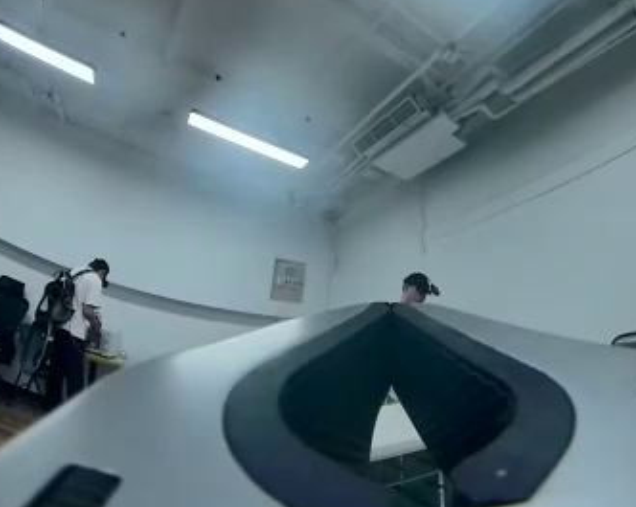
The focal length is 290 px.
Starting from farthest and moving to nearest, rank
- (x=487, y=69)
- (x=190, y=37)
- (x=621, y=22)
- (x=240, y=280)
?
(x=240, y=280) > (x=190, y=37) > (x=487, y=69) > (x=621, y=22)

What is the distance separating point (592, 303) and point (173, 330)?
4170 mm

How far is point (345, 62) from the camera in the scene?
2.305 meters

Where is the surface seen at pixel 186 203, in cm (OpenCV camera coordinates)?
(-175.1, -58.0, 383.7)

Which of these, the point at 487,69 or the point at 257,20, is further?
the point at 257,20

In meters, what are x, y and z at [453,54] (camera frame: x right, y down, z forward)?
(0.848, -1.283, 1.427)

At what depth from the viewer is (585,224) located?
1.537 meters

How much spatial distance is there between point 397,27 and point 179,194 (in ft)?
10.973

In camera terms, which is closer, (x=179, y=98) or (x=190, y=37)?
(x=190, y=37)

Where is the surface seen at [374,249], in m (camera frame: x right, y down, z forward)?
(0.731, -0.034, 3.830)

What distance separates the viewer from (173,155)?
3.741m

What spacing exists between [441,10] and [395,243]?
2615mm

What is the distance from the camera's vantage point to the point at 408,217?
3.310m

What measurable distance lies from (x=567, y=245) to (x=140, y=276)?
431.7cm

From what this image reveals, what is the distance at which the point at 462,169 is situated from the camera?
8.711ft

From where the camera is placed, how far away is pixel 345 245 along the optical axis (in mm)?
4492

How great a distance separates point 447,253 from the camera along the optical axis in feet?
8.979

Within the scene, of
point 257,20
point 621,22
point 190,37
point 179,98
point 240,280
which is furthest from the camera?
point 240,280

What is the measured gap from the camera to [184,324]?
12.142 ft

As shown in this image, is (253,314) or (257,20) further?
(253,314)

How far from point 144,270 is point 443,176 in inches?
144.41

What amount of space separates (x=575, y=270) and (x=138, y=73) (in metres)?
4.492

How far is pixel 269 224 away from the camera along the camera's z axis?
434.9 cm
